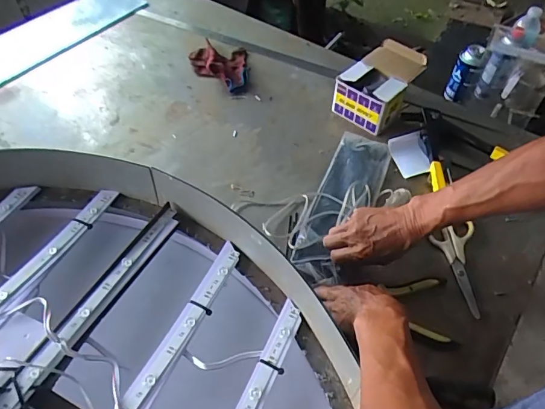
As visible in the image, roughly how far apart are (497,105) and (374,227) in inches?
26.62

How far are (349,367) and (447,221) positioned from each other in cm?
24.1

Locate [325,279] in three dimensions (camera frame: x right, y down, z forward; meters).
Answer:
(0.077, 0.109, 0.637)

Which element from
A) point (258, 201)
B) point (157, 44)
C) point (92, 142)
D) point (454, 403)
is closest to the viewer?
point (454, 403)

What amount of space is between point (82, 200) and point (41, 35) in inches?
27.47

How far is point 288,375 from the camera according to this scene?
0.54 meters

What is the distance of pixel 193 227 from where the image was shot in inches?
23.99

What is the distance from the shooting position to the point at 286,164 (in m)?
0.81

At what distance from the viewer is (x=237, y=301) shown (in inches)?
25.27

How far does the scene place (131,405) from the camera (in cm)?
44.9

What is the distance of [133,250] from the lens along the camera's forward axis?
56.6cm

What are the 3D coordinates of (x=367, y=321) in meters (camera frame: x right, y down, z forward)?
(0.097, 0.119, 0.447)

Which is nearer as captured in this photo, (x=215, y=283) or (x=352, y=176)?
(x=215, y=283)

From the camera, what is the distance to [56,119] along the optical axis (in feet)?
2.82

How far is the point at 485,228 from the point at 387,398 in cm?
47.1

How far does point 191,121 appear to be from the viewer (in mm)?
892

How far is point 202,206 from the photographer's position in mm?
579

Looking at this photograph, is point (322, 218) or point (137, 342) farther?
point (322, 218)

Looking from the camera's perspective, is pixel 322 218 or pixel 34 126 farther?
pixel 34 126

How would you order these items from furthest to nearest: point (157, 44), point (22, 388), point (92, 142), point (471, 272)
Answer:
point (157, 44) > point (92, 142) > point (471, 272) > point (22, 388)

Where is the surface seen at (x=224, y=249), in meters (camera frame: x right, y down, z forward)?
(-0.064, 0.060, 0.585)

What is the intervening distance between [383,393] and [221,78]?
30.34 inches

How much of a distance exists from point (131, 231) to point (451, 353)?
0.51 metres
